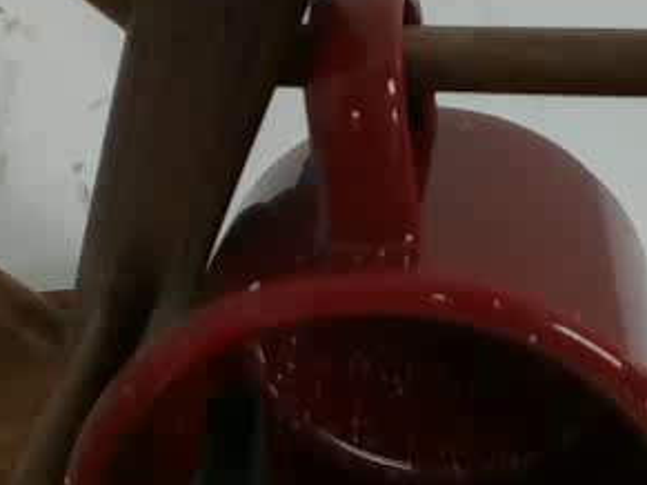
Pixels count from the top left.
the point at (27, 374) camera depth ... 425 mm
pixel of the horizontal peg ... (554, 58)
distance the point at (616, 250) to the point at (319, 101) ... 56 mm
